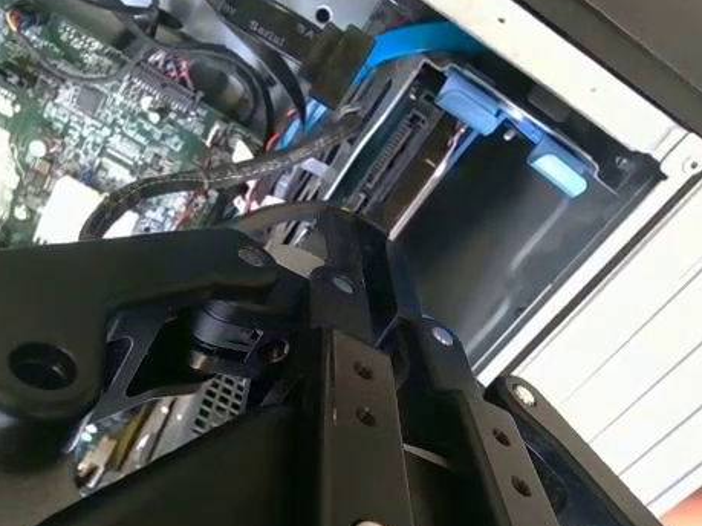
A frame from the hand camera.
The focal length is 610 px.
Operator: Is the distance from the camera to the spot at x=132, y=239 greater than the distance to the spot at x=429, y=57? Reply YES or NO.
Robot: NO.
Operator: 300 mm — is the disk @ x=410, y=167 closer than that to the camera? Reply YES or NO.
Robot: YES.
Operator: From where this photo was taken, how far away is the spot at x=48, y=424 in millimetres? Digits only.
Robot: 64
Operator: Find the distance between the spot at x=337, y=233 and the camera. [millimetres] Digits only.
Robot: 147
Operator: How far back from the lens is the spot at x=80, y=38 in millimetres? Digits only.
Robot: 286
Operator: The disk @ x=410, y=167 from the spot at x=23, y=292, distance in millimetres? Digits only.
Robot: 120
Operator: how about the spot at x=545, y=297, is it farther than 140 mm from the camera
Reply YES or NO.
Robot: YES.
